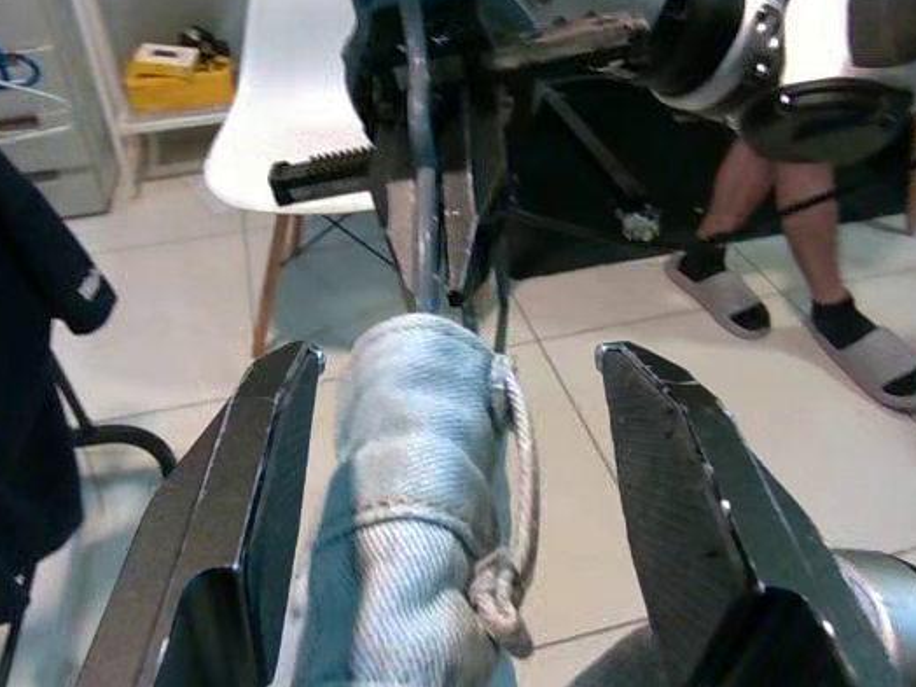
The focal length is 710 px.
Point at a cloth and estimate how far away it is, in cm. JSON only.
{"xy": [409, 516], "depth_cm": 10.0}
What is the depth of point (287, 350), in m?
0.096
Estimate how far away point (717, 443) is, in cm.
7.9
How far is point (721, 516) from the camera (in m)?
0.072
